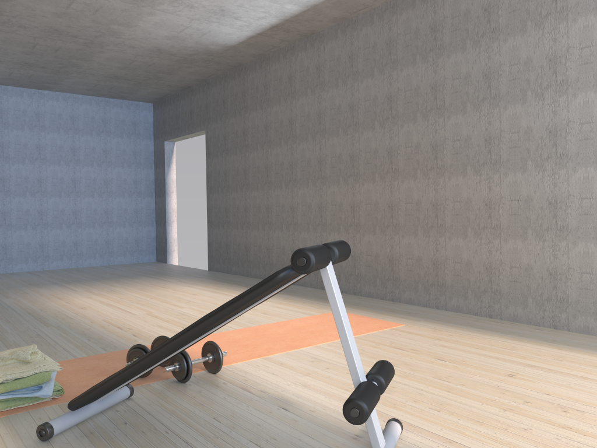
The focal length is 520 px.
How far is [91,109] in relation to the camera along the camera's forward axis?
27.5ft

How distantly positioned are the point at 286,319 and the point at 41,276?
4612 millimetres

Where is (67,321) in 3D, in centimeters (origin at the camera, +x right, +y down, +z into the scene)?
(-186, 78, 417)

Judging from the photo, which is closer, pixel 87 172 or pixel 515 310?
pixel 515 310

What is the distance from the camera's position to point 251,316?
4244 millimetres

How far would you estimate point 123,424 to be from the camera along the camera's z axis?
6.95ft

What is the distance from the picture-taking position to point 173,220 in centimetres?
880

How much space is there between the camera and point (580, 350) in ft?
10.2

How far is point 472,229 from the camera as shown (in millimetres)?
4131

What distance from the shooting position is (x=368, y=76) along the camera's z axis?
4972mm

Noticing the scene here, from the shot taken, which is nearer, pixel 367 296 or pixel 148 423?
pixel 148 423

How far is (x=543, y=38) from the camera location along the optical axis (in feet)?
12.0

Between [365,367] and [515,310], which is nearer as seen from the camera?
[365,367]

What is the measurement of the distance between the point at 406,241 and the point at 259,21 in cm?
264

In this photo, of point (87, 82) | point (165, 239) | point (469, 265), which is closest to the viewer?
point (469, 265)

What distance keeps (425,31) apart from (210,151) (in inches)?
152

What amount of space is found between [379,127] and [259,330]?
2289mm

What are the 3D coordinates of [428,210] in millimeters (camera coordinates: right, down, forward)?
(1121, -118, 4469)

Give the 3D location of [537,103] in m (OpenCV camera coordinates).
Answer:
(1.70, -0.86, 3.69)

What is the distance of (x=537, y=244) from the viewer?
3.72 meters

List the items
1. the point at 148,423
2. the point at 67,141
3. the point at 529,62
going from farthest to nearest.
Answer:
the point at 67,141, the point at 529,62, the point at 148,423

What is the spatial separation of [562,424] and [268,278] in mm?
1350

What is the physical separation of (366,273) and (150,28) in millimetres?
3342
